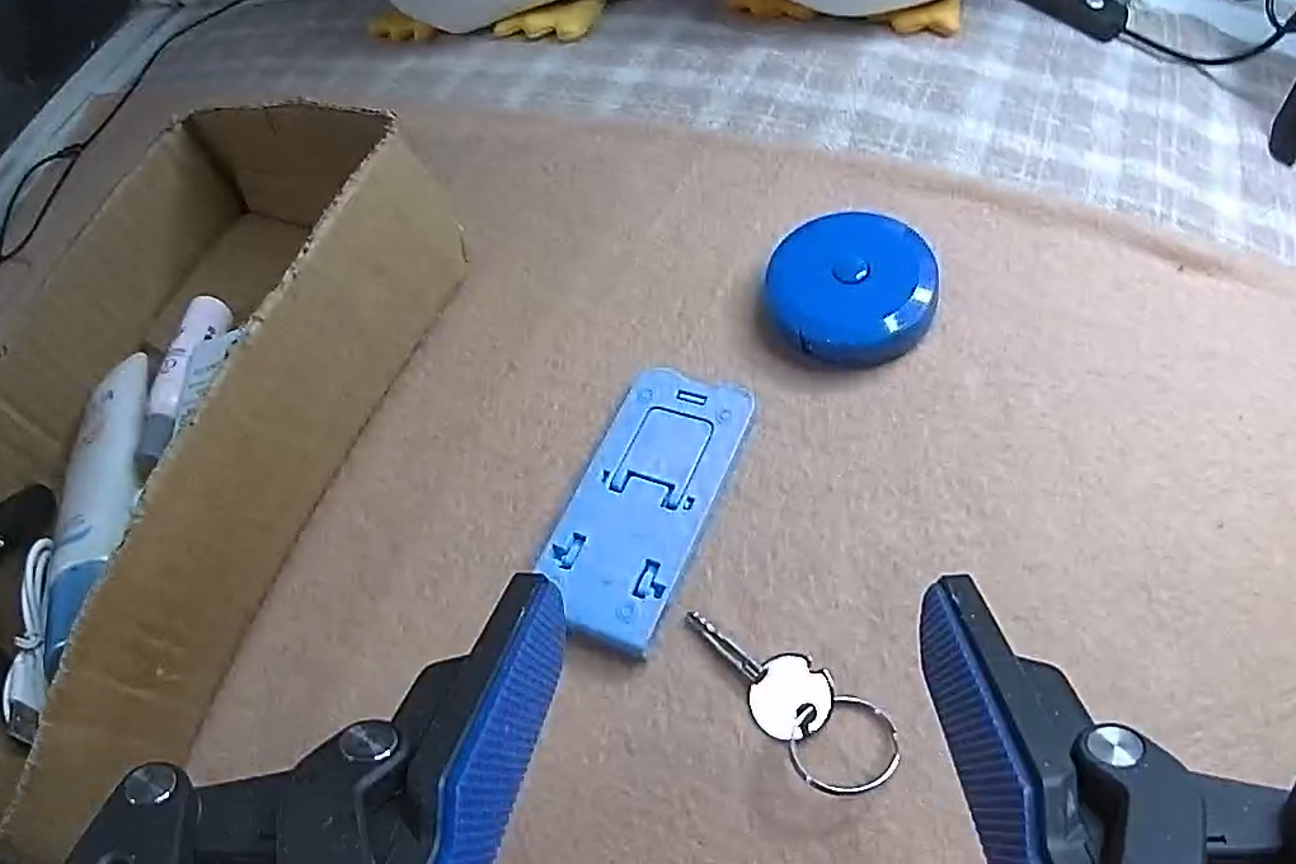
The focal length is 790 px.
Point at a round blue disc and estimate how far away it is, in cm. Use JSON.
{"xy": [851, 289], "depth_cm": 21.6}
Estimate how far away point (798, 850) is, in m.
0.15
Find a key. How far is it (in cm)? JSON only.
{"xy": [788, 695], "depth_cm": 17.3}
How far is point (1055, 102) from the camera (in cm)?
26.7
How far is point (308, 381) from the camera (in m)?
0.20
